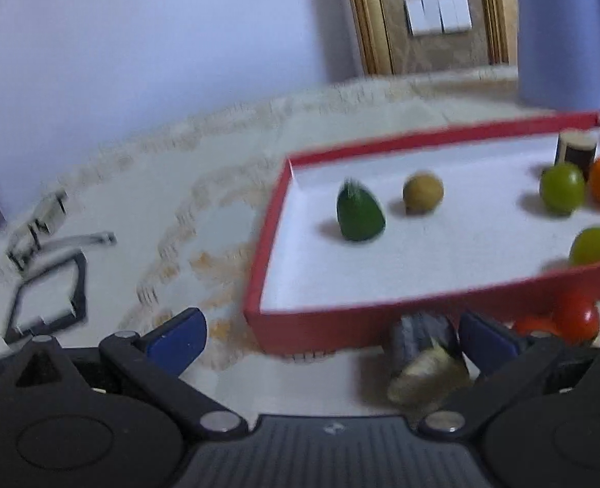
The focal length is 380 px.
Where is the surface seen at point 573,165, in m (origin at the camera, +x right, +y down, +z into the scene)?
(0.206, -0.057, 0.232)

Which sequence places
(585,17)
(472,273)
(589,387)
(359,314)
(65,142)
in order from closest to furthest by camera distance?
1. (589,387)
2. (359,314)
3. (472,273)
4. (585,17)
5. (65,142)

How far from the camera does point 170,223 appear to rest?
1.153 feet

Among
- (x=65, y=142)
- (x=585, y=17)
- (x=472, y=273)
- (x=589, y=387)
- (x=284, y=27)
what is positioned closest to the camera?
(x=589, y=387)

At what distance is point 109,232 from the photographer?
0.374 m

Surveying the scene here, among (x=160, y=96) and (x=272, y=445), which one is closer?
(x=272, y=445)

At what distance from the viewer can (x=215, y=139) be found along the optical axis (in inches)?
21.19

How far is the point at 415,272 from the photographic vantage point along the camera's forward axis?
0.720ft

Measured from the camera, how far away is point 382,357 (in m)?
0.177

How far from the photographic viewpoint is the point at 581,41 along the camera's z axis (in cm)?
30.5

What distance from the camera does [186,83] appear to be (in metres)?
0.893

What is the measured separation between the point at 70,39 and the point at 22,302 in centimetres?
83.2

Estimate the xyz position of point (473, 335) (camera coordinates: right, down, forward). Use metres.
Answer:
(0.057, 0.031, 0.116)

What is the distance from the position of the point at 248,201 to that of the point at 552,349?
0.298m

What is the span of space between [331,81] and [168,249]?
2.559 ft

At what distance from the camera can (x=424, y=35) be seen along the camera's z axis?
0.803 m

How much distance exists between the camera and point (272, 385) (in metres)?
0.180

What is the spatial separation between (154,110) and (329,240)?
843 millimetres

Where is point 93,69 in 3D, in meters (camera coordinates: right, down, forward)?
(-0.558, -0.445, 0.834)

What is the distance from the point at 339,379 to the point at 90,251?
0.295 m

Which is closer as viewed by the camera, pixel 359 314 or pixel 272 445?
pixel 272 445

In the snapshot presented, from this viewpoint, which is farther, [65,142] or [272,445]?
[65,142]

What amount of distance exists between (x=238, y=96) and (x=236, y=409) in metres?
0.893
